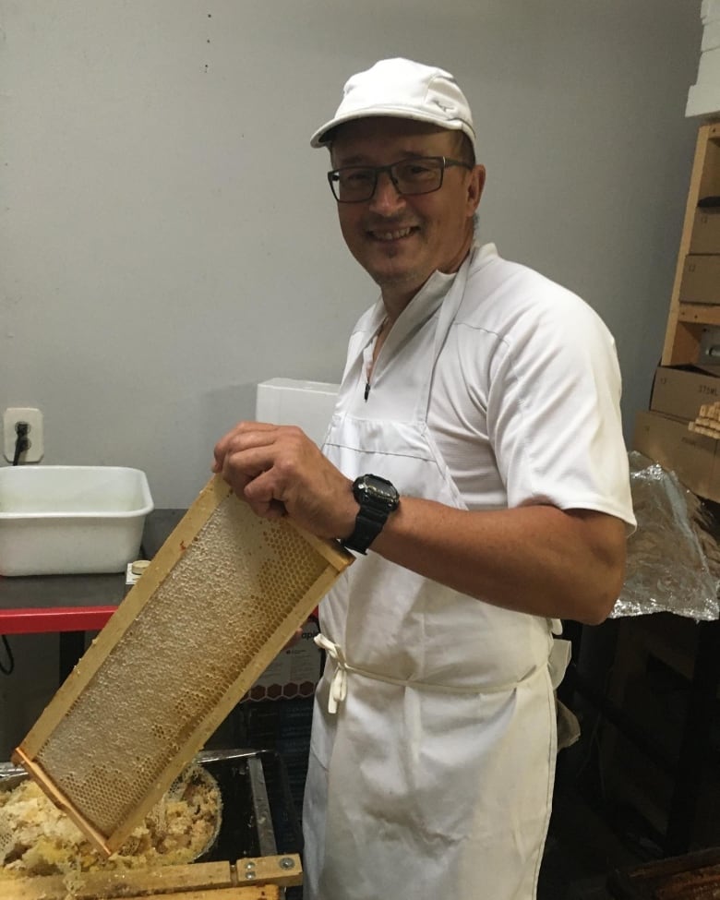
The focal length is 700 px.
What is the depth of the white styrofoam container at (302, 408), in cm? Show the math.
Opposite edges: (254, 410), (333, 410)
Actual size ≈ 20.8 cm
Apparent size = 333 - 254 = 79 px
Depth = focal length · actual size / apparent size = 700 · 20.8 / 79 = 184.3 cm
